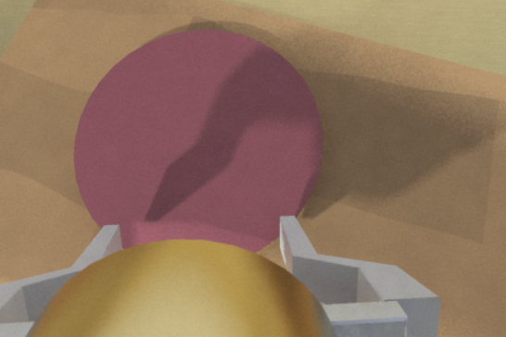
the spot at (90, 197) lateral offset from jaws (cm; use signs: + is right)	-4.3
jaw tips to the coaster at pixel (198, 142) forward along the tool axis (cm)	2.7
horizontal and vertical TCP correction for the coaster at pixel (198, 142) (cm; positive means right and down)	[-0.2, -2.6]
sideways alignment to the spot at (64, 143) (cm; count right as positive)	-5.8
